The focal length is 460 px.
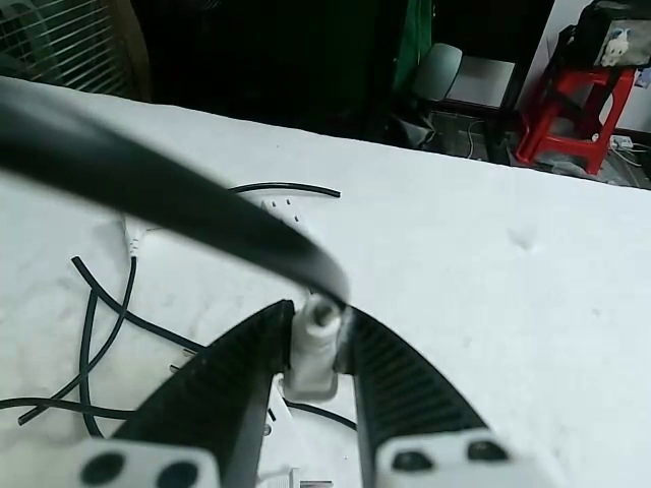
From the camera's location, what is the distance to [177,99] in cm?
81.8

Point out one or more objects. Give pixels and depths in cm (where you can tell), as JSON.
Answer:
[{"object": "red stool", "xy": [569, 93], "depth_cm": 175.5}, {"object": "white two-prong plug", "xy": [311, 354], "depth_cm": 12.3}, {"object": "thick black cable", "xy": [152, 188]}]

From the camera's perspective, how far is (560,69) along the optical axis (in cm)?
172.3

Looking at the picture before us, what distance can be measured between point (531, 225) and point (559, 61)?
5.346 feet

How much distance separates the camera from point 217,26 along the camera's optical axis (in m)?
0.700

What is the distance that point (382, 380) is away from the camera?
0.103 meters

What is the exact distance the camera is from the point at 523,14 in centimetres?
159.5

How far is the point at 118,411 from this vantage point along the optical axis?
0.250 metres

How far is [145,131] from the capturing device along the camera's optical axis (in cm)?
46.5

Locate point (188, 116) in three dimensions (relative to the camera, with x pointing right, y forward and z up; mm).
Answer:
(-157, 496, 138)

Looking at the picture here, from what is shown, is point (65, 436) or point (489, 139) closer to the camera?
point (65, 436)

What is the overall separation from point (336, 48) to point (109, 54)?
709 millimetres

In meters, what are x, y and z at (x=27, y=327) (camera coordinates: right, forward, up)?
(-0.189, 0.284, -0.051)

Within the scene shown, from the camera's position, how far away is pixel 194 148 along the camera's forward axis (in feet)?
1.477

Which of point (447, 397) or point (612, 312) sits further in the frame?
point (612, 312)

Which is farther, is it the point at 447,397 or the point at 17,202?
the point at 17,202

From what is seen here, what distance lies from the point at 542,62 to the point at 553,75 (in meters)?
0.104

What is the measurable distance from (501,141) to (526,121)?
0.415 ft
